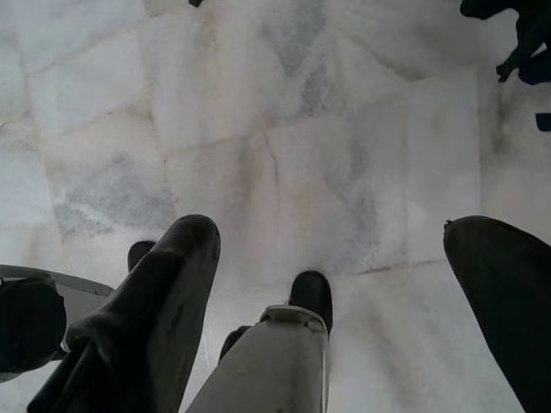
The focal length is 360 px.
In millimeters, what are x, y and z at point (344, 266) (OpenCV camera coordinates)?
(119, 102, 616)

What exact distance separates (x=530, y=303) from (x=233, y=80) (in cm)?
64.8

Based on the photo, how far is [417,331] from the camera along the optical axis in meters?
0.60

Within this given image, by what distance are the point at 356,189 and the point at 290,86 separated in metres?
0.22

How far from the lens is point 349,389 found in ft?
2.01

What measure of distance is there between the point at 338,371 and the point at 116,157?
1.845ft

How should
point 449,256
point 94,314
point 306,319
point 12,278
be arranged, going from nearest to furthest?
point 94,314, point 449,256, point 12,278, point 306,319

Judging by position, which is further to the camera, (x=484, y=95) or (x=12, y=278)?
(x=484, y=95)

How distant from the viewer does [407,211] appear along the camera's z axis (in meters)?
0.60

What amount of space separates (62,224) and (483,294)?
76.6cm

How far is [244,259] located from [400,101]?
38.9cm

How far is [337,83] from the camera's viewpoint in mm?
625

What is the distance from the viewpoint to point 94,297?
15.03 inches

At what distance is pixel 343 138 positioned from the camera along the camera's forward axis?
622 mm

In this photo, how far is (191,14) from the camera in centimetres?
66.7

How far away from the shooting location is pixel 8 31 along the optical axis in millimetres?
727

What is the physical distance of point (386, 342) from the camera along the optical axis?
604mm

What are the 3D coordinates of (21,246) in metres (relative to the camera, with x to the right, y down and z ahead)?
(-0.502, 0.079, 0.705)

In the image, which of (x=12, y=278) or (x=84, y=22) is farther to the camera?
(x=84, y=22)

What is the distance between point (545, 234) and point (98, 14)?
2.962 feet

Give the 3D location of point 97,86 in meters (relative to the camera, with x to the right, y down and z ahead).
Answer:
(-0.349, -0.235, 0.692)

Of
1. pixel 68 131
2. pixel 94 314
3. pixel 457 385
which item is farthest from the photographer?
pixel 68 131

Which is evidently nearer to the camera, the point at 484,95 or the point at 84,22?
the point at 484,95
